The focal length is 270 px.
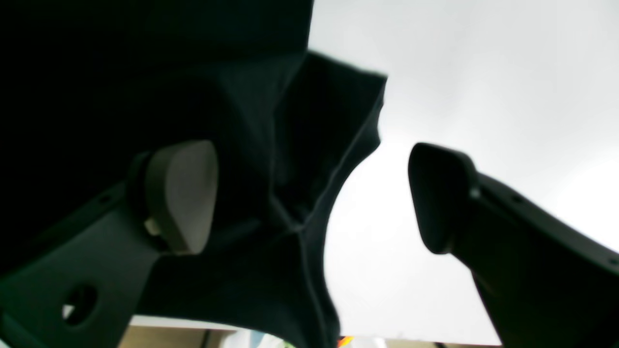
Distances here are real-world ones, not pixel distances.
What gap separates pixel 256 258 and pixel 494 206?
0.560 ft

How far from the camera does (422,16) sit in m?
0.197

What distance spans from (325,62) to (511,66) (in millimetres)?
164

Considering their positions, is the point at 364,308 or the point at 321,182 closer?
the point at 321,182

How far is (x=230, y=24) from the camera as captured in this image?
164mm

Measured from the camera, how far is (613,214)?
0.936 ft

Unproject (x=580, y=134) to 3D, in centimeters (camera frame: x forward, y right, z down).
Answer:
(25.0, 25.9, -3.8)

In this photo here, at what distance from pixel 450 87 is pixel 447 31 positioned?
0.139ft

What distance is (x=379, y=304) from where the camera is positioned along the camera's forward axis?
249mm

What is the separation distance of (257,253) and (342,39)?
0.169 m

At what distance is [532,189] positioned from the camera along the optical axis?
25.6 centimetres

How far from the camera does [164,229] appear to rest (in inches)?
2.78

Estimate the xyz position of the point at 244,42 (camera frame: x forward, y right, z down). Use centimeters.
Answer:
(16.8, -4.1, -8.4)

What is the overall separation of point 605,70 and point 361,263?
285mm

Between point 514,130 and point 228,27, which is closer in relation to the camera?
point 228,27

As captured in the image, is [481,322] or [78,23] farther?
[481,322]

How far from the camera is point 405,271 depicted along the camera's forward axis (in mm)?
249

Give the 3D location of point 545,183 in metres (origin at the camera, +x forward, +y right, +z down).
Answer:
(0.257, 0.231, 0.009)

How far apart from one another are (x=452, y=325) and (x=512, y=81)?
0.772 feet

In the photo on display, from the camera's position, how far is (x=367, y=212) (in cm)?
23.0

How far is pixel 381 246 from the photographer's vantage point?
0.787ft
